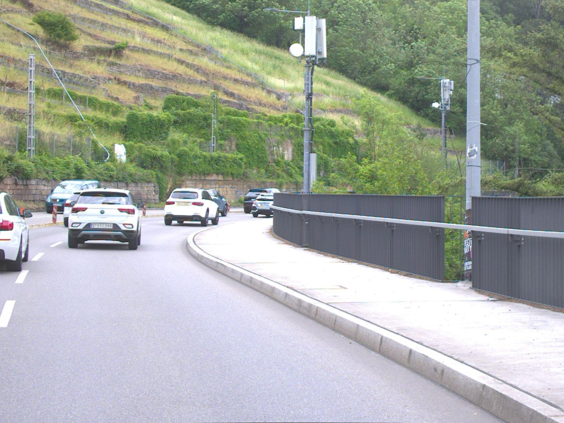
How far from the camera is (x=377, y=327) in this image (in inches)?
481

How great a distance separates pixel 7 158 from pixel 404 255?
4592 centimetres

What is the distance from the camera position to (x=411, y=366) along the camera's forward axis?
414 inches

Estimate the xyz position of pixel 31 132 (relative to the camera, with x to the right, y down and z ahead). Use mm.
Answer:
(-14157, -4445, 68305)

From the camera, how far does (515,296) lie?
15528 millimetres

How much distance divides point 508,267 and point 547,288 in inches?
52.7

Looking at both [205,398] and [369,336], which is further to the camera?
[369,336]

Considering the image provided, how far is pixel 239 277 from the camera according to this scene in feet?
70.0

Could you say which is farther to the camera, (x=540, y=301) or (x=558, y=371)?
(x=540, y=301)

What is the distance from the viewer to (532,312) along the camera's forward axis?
13.7 m

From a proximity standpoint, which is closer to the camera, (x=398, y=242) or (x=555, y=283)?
(x=555, y=283)

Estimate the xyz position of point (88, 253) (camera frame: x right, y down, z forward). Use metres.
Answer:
(-4.44, 0.97, 27.73)

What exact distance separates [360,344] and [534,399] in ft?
14.5

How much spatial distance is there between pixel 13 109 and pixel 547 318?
216ft

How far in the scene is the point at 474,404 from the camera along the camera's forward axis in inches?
343

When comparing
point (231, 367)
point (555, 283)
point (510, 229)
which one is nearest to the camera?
point (231, 367)

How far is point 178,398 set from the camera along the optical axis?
8.99 meters

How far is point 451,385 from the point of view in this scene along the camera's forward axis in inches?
371

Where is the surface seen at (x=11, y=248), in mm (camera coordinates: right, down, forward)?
(-4556, 623, 20413)

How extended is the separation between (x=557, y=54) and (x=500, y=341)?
19881 millimetres

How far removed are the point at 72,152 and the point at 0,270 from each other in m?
52.4

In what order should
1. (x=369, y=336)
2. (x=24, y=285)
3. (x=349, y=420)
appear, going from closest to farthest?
(x=349, y=420) < (x=369, y=336) < (x=24, y=285)

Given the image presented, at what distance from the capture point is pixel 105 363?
10823mm
